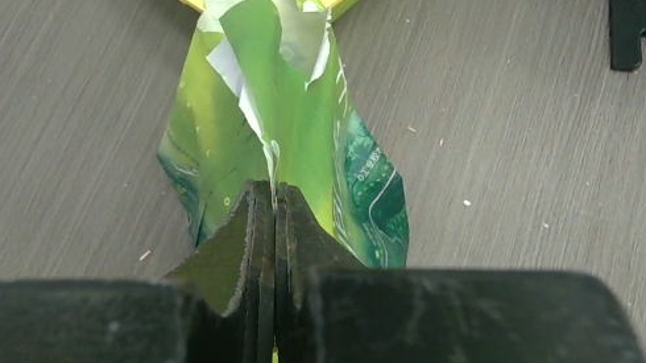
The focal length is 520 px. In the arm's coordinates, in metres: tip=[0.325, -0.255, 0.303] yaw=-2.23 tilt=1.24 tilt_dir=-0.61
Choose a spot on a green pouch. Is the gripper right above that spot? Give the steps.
Green pouch: pixel (264, 111)
Going straight down, the gripper lands at: (327, 279)
Gap right in the picture ~ -0.005 m
Gap up in the picture ~ 0.029 m
Picture right, in the arm's axes = (cos(yaw), sin(yaw)) = (cos(-2.23), sin(-2.23)) = (-0.612, -0.790)
Picture up, in the arm's axes = (-sin(yaw), cos(yaw)) = (0.790, -0.612)
Move = gap right * picture right + gap up * picture up = -0.005 * (-0.612, -0.790) + 0.029 * (0.790, -0.612) = (0.026, -0.014) m
New position = tip + move = (0.325, -0.255) + (0.026, -0.014) = (0.351, -0.269) m
Distance to move = sqrt(0.026**2 + (-0.014)**2) = 0.030 m
Lined up (within 0.02 m)? 0.030 >= 0.02, so no
